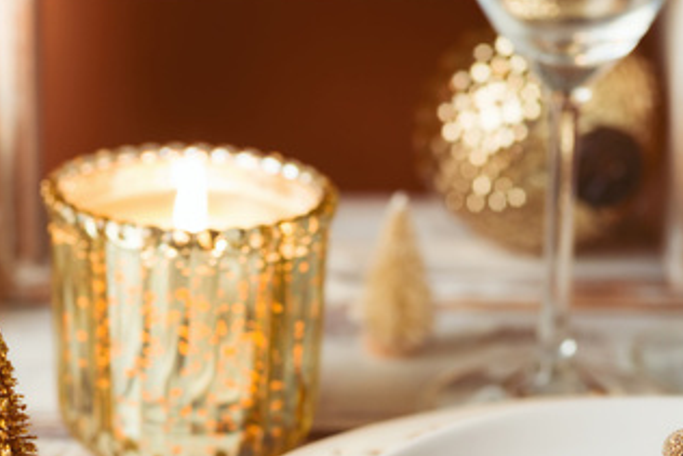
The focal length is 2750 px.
Q1. Say the depth of the mosaic glass candle holder at <189, 305>.
A: 20.1 centimeters
B: 38.8 centimeters
C: 74.7 centimeters
A1. C

Q2. For a two-finger grasp, how wide is the gold glitter bauble at <515, 145>?
A: 3.7 centimeters
B: 17.8 centimeters
C: 8.1 centimeters
D: 1.7 centimeters
A2. C

Q3. The gold glitter bauble at <515, 145> is how far from the camera?
A: 47.3 centimeters
B: 12.7 centimeters
C: 91.4 centimeters
D: 24.5 centimeters
A3. C

